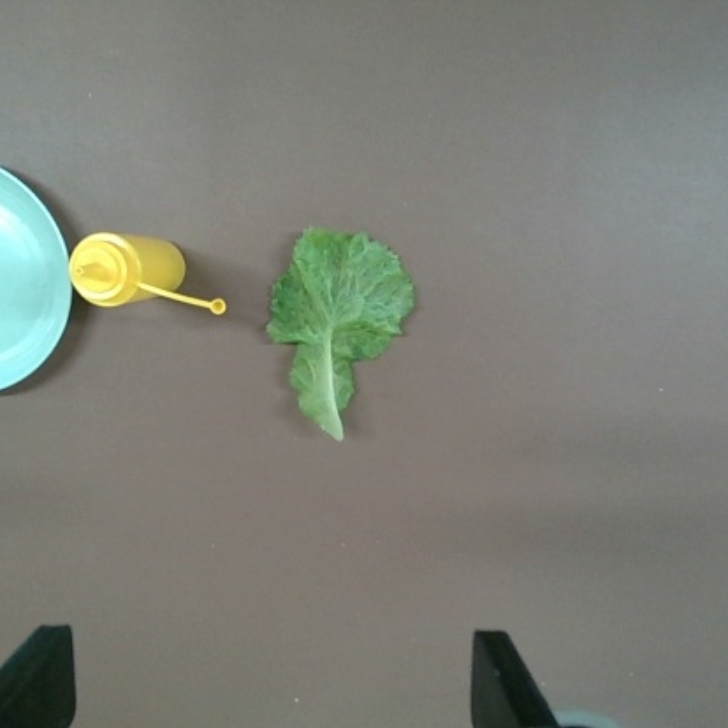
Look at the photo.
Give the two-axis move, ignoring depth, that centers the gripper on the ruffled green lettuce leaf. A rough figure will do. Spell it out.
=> Right by one inch / up by three inches.
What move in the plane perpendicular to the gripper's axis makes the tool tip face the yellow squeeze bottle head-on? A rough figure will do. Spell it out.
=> Left by four inches / up by four inches.
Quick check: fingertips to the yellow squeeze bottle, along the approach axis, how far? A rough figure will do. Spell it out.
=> Eleven inches.
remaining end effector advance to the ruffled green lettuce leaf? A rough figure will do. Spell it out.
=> Sixteen inches.
